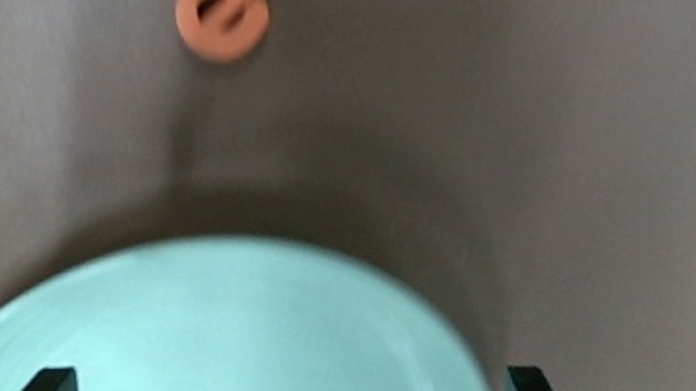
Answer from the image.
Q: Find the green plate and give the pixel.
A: (299, 327)
